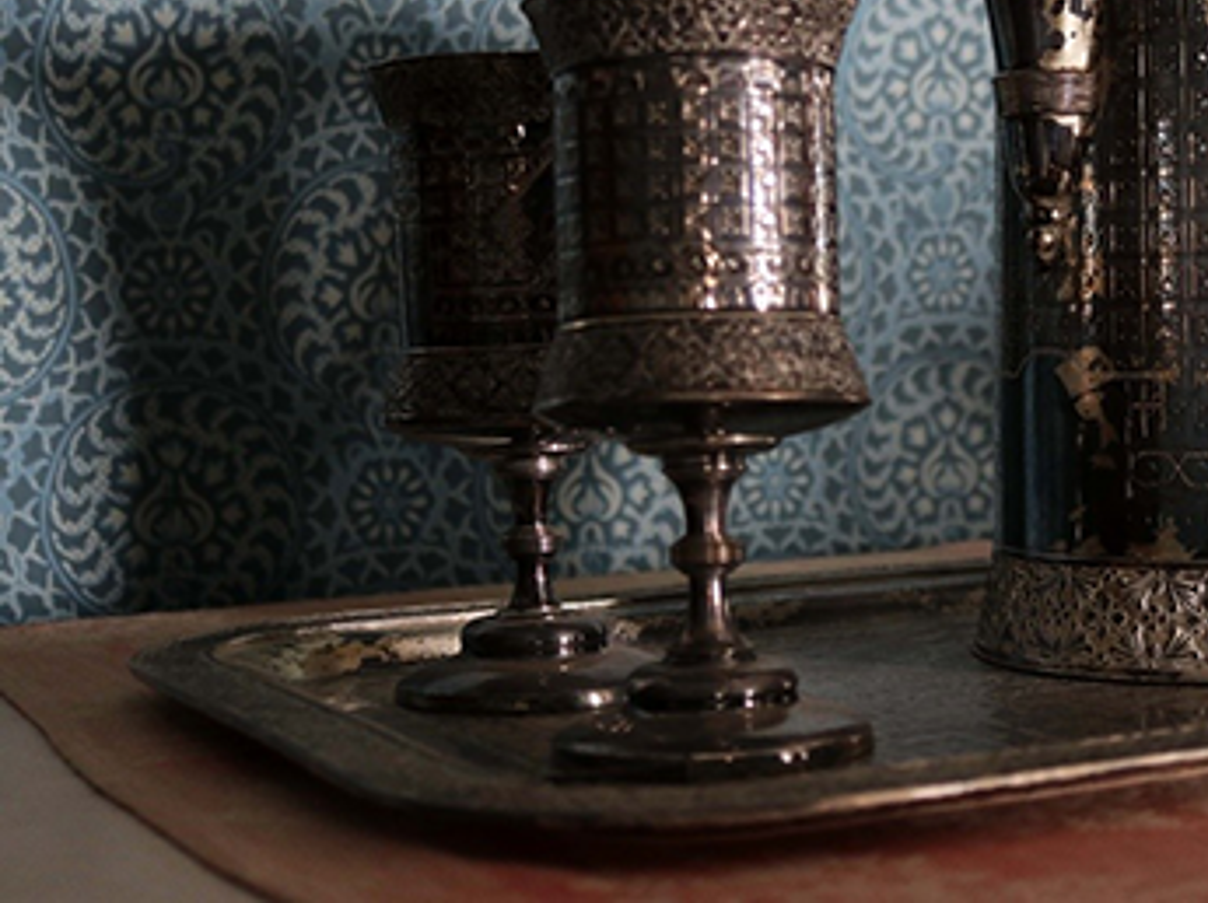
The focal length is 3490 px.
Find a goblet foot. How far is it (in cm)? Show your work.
Location: (712, 743)
Edge pixels: (554, 750), (870, 736)
Apparent size = sqrt((870 - 554)^2 + (750 - 736)^2) = 316 px
True size: about 8.4 cm
Distance from the camera = focal length * true size / apparent size = 3490 * 8.4 / 316 = 92.8 cm
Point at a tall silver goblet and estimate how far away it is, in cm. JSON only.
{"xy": [698, 313], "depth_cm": 95.7}
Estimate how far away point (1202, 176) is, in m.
1.054
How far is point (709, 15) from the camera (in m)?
0.967
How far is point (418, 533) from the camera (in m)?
1.374
